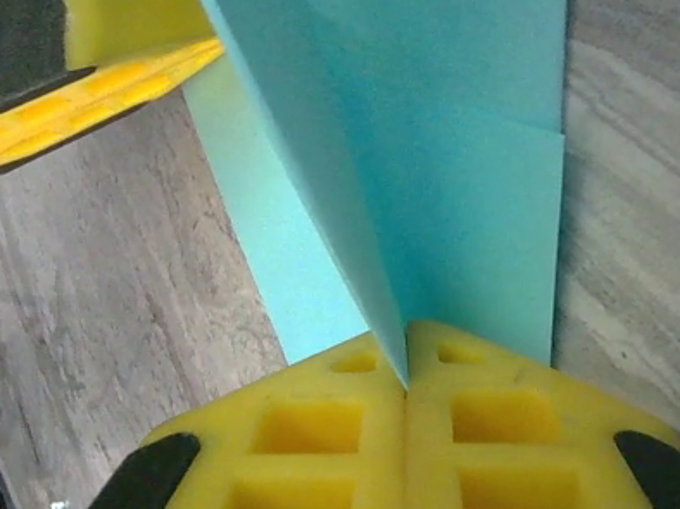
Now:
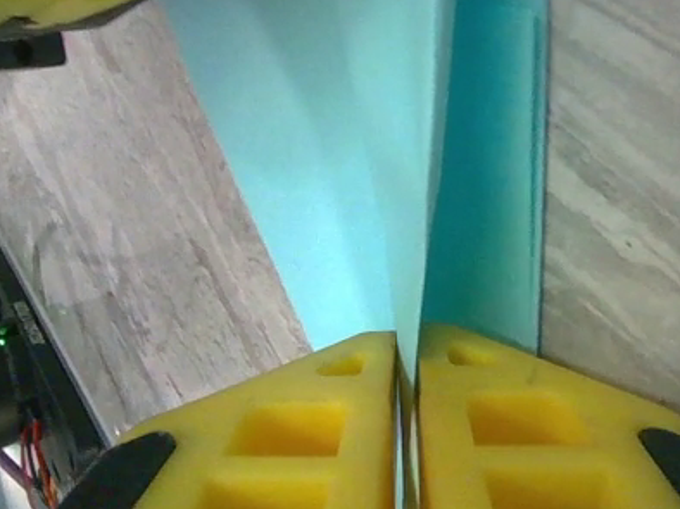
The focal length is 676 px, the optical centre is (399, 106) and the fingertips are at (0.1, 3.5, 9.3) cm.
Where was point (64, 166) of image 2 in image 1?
[11, 200]
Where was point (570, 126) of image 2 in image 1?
[575, 234]
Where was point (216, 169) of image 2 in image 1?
[187, 227]
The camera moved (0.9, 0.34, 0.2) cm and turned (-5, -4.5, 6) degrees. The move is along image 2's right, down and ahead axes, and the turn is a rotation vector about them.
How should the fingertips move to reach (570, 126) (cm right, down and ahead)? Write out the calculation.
Match in image 1: (575, 234)
Lens distortion: small
Without the rotation = (575, 234) rotated by (5, 4.5, -6) degrees = (640, 154)
Shift in x = 640 − 570 = 70 px
Pixels from centre = 640 − 399 = 241 px
Depth = (focal length × move right − pixels from centre × move ahead) ÷ shift = (676 × 0.9 − 241 × 0.2) ÷ 70 = (608.4 − 48.2) ÷ 70 = 560.2 ÷ 70 = 8.0 cm
Right of the camera = (x − centre x) × depth ÷ focal length = (570 − 399) × 8.0 ÷ 676 = 2.0 cm
Down from the camera = (y − centre y) × depth ÷ focal length = (126 − 106) × 8.0 ÷ 676 = 0.2 cm
From the fingertips = (right, down, depth) − fingertips = (2.0, 0.2, 8.0) − (0.1, 3.5, 9.3) = (1.9, -3.3, -1.3) cm
Would closing now pinch that exact spot? no
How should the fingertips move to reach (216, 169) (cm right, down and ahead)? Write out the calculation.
Match in image 1: (187, 227)
Lens distortion: small
Without the rotation = (187, 227) rotated by (5, 4.5, -6) degrees = (256, 183)
Shift in x = 256 − 216 = 40 px
Pixels from centre = 256 − 399 = -143 px
Depth = (focal length × move right − pixels from centre × move ahead) ÷ shift = (676 × 0.9 − (-143) × 0.2) ÷ 40 = (608.4 − (-28.6)) ÷ 40 = 637 ÷ 40 = 15.9 cm
Right of the camera = (x − centre x) × depth ÷ focal length = (216 − 399) × 15.9 ÷ 676 = -4.3 cm
Down from the camera = (y − centre y) × depth ÷ focal length = (169 − 106) × 15.9 ÷ 676 = 1.5 cm
From the fingertips = (right, down, depth) − fingertips = (-4.3, 1.5, 15.9) − (0.1, 3.5, 9.3) = (-4.4, -2.0, 6.6) cm
Would closing now pinch that exact spot? no
